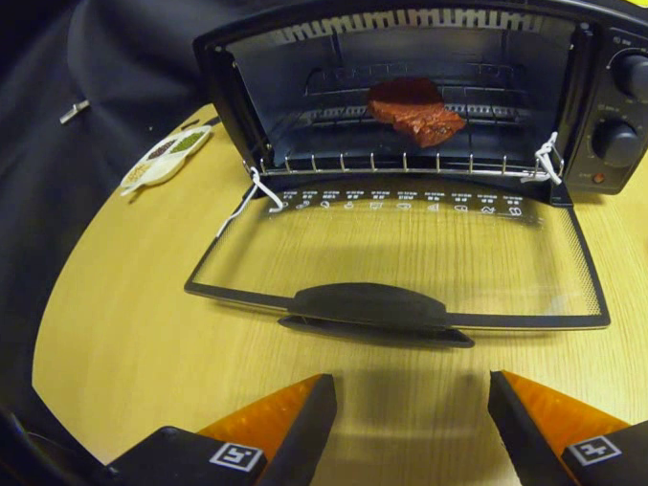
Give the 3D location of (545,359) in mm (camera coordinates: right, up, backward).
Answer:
(125, -80, -137)

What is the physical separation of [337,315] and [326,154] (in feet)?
0.601

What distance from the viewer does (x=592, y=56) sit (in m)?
0.098

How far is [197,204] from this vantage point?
1.127ft

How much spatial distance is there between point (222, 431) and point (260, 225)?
0.204 m

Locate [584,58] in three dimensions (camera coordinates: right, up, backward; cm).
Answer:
(13.9, 13.2, -10.3)

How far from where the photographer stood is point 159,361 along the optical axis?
0.723 feet

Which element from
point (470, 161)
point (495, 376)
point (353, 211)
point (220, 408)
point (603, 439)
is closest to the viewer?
point (603, 439)

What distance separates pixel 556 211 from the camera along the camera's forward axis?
0.198 metres

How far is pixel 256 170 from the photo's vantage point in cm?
27.2

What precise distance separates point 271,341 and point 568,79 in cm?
27.7

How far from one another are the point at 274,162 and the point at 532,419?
0.280m

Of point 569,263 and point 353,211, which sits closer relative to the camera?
point 569,263

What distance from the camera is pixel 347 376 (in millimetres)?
171

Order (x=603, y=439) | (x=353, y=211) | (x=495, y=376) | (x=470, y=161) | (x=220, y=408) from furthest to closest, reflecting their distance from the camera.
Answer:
1. (x=353, y=211)
2. (x=470, y=161)
3. (x=220, y=408)
4. (x=495, y=376)
5. (x=603, y=439)

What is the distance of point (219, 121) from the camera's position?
1.710 ft

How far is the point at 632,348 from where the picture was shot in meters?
0.114

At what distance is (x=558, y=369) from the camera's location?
13.0 cm

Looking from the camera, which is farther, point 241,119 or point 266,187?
point 266,187

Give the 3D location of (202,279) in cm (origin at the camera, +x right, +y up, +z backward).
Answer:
(-9.7, -3.1, -23.3)

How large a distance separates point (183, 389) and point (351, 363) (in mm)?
137
